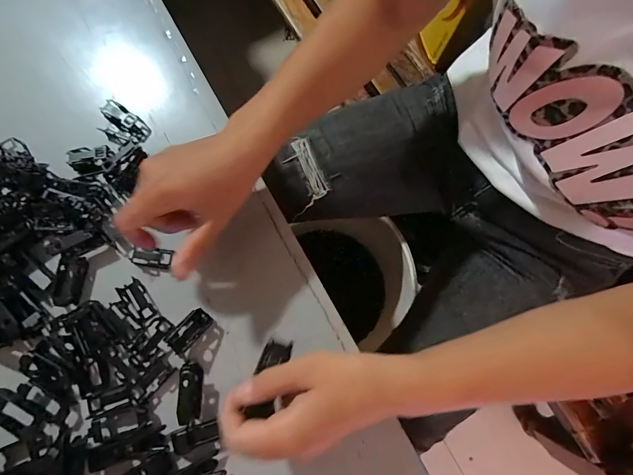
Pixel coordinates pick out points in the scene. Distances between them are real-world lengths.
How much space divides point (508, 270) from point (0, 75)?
2.334ft

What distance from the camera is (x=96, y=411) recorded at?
0.306 metres

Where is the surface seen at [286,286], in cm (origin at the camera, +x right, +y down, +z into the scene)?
(-2.8, 4.6, 32.7)

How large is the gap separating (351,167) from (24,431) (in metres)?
0.421

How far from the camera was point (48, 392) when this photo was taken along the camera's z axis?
308 millimetres

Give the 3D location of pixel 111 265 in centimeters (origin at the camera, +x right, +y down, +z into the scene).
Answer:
(-19.5, 2.6, 33.4)

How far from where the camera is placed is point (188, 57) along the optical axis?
0.361 metres

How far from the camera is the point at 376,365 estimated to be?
245 mm

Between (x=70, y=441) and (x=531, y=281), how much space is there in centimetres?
48.8

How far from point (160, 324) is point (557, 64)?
360 mm

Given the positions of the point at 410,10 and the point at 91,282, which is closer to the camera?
the point at 410,10

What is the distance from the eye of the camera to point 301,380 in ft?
0.777

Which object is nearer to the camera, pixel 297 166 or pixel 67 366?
pixel 67 366

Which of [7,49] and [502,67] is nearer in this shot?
[502,67]

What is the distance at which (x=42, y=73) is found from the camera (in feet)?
1.612

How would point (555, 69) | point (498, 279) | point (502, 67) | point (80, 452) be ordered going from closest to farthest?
point (555, 69) < point (502, 67) < point (80, 452) < point (498, 279)

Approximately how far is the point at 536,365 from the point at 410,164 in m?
0.282

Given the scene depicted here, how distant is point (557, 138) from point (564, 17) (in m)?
0.083

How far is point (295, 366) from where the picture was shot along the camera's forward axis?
245 millimetres

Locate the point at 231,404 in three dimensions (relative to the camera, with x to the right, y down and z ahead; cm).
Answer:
(-5.9, 11.6, 24.4)

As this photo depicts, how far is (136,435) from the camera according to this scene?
11.68 inches

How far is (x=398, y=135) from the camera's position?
1.473ft

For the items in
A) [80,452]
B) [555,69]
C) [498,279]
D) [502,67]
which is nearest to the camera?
[555,69]
